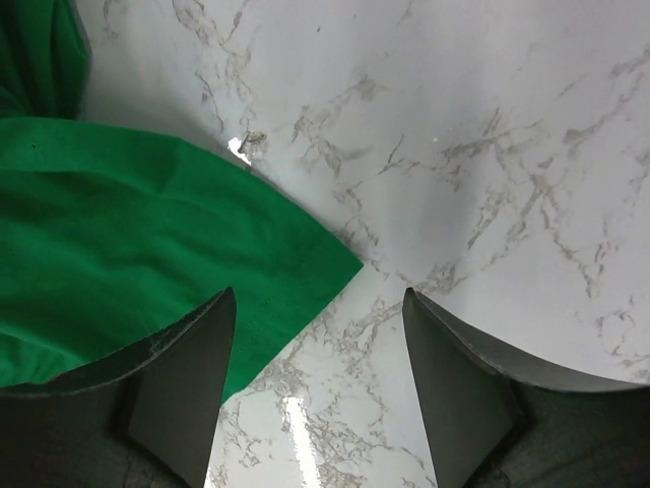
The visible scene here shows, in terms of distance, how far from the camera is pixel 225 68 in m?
0.154

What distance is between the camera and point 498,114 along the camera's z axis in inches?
5.68

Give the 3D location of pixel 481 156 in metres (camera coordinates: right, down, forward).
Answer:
(0.060, -0.034, 0.150)

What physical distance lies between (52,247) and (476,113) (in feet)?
0.568

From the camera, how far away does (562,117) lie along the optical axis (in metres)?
0.141

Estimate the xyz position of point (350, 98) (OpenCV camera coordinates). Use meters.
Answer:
(0.011, -0.056, 0.150)

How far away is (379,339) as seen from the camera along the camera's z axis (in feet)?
0.596

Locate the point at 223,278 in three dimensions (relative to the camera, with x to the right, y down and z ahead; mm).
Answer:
(-45, 15, 179)

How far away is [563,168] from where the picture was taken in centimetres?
14.7

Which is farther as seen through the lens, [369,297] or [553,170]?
[369,297]

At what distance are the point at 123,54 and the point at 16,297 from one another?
4.15 inches

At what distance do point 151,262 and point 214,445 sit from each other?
114 millimetres

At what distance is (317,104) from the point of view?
0.153 metres

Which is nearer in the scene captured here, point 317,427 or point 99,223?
point 99,223

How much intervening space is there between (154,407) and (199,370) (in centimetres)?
2.7

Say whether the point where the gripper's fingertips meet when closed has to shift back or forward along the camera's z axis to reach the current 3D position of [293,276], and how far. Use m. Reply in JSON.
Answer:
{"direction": "forward", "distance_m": 0.027}

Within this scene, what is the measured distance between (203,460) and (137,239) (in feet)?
0.329

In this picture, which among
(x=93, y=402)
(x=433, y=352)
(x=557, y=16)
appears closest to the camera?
(x=93, y=402)

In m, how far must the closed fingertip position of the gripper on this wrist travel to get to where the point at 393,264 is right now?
0.040

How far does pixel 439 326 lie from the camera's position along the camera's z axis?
0.342ft

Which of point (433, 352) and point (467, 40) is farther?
point (467, 40)

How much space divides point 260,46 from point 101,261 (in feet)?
0.361

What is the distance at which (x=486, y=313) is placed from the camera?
17.0 cm

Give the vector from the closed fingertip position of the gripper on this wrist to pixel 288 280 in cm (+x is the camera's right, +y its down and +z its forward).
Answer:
(-1.3, -0.5, 2.8)

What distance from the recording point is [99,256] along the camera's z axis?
16.7 centimetres

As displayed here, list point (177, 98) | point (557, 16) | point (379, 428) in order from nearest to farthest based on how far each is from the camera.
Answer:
point (557, 16) → point (177, 98) → point (379, 428)

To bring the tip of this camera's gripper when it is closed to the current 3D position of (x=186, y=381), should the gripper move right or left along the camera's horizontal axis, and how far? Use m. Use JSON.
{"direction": "left", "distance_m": 0.031}
